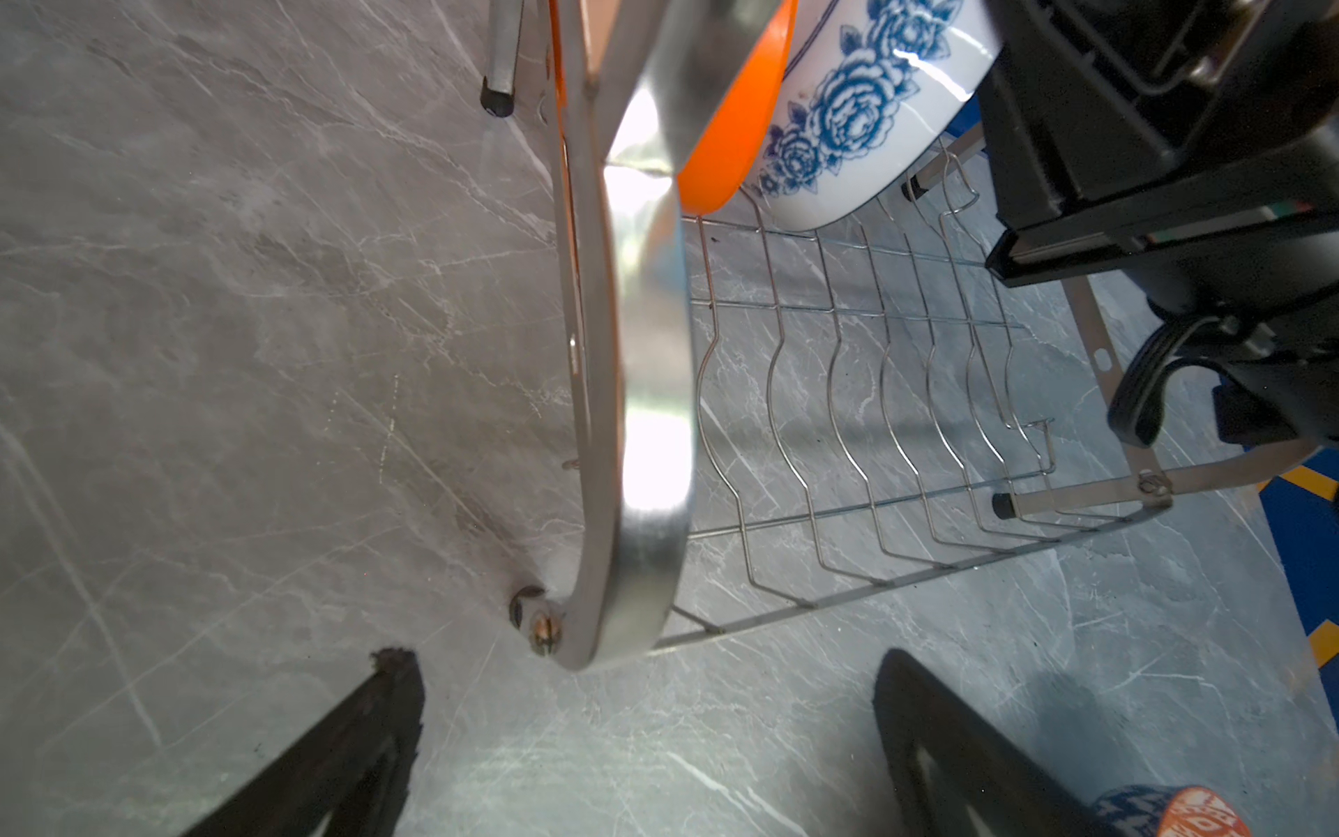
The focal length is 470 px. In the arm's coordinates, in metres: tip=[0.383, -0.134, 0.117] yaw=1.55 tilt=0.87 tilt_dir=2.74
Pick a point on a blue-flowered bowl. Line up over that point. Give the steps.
Blue-flowered bowl: pixel (890, 62)
Where the gripper would land: (541, 633)
Offset right in the picture: about 0.061 m
Offset up in the picture: about 0.148 m
Picture right, in the arm's axes = (cos(yaw), sin(yaw)) = (cos(1.55), sin(1.55)) = (0.021, 1.000)
Picture up, in the arm's axes = (-sin(yaw), cos(yaw)) = (-1.000, 0.021)
Move = offset right * picture right + offset up * picture up = 0.061 * (0.021, 1.000) + 0.148 * (-1.000, 0.021) = (-0.147, 0.064) m
New position = tip + move = (0.383, -0.134) + (-0.147, 0.064) = (0.236, -0.070) m
Distance to move = sqrt((-0.147)^2 + 0.064^2) = 0.160 m
Lined up before moving (within 0.02 m)? 0.160 >= 0.02, so no
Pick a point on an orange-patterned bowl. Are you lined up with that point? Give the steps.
Orange-patterned bowl: pixel (722, 158)
Where the gripper would land: (541, 633)
Offset right in the picture: about 0.026 m
Offset up in the picture: about 0.135 m
Picture right, in the arm's axes = (cos(yaw), sin(yaw)) = (cos(1.55), sin(1.55)) = (0.021, 1.000)
Picture up, in the arm's axes = (-sin(yaw), cos(yaw)) = (-1.000, 0.021)
Move = offset right * picture right + offset up * picture up = 0.026 * (0.021, 1.000) + 0.135 * (-1.000, 0.021) = (-0.134, 0.029) m
New position = tip + move = (0.383, -0.134) + (-0.134, 0.029) = (0.249, -0.105) m
Distance to move = sqrt((-0.134)^2 + 0.029^2) = 0.137 m
Lined up (within 0.02 m)? 0.137 >= 0.02, so no
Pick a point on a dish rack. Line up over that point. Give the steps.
Dish rack: pixel (858, 333)
Where the gripper would land: (541, 633)
Offset right in the picture: about 0.192 m
Offset up in the picture: about 0.159 m
Picture right, in the arm's axes = (cos(yaw), sin(yaw)) = (cos(1.55), sin(1.55)) = (0.021, 1.000)
Picture up, in the arm's axes = (-sin(yaw), cos(yaw)) = (-1.000, 0.021)
Move = offset right * picture right + offset up * picture up = 0.192 * (0.021, 1.000) + 0.159 * (-1.000, 0.021) = (-0.155, 0.195) m
New position = tip + move = (0.383, -0.134) + (-0.155, 0.195) = (0.228, 0.061) m
Distance to move = sqrt((-0.155)^2 + 0.195^2) = 0.249 m
Lined up before moving (within 0.02 m)? 0.249 >= 0.02, so no
